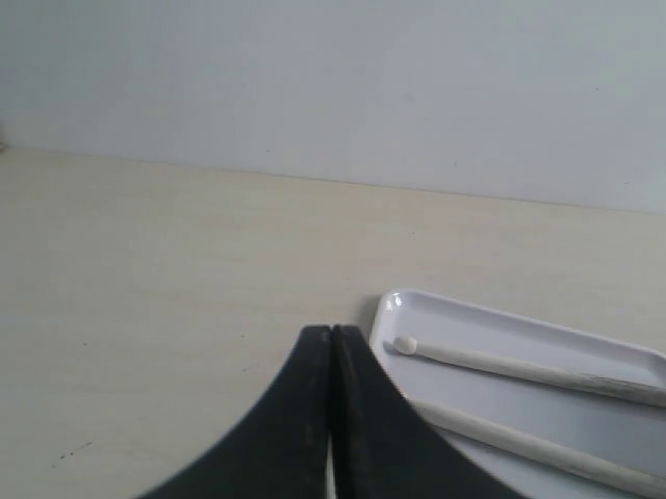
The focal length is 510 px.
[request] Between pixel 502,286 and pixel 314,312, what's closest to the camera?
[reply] pixel 314,312
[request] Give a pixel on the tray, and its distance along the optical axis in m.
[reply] 489,320, 0.467 m
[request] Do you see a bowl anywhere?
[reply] no
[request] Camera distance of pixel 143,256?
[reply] 0.497 m
